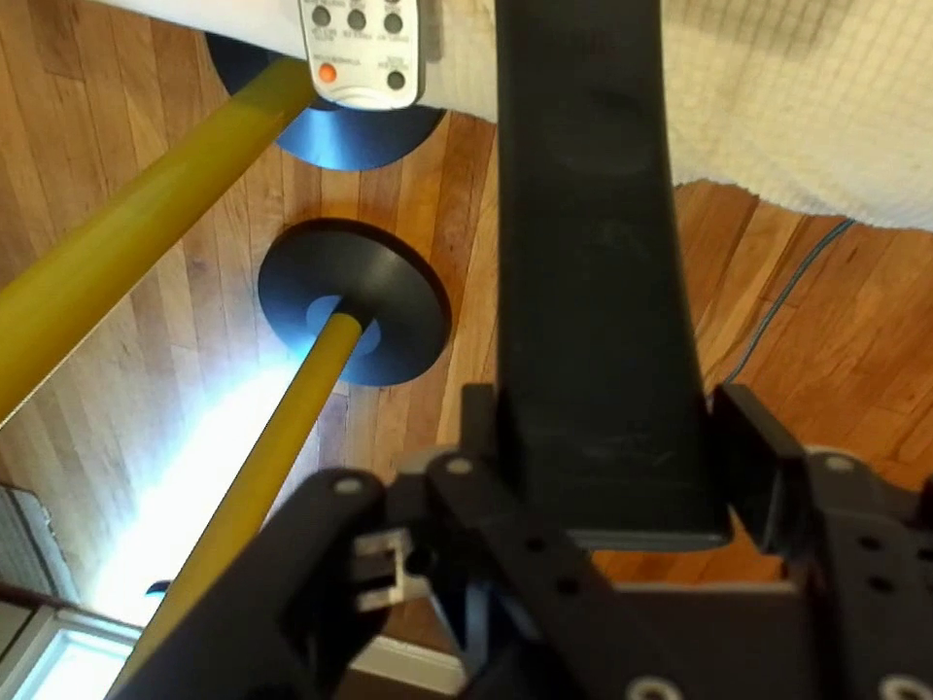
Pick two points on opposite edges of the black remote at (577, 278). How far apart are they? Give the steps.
True span: about 4.6 cm
Edge pixels: (499, 289), (681, 264)
Span in the image = sqrt((681 - 499)^2 + (289 - 264)^2) = 184 px
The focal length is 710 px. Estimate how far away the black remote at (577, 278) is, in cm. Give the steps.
Distance = focal length * true span / span in the image = 710 * 4.6 / 184 = 17.7 cm
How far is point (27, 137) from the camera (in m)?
1.197
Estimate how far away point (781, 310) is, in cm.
109.6
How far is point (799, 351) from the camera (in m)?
1.142
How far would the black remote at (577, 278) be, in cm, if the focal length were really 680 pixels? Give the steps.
Distance = focal length * true span / span in the image = 680 * 4.6 / 184 = 17.0 cm
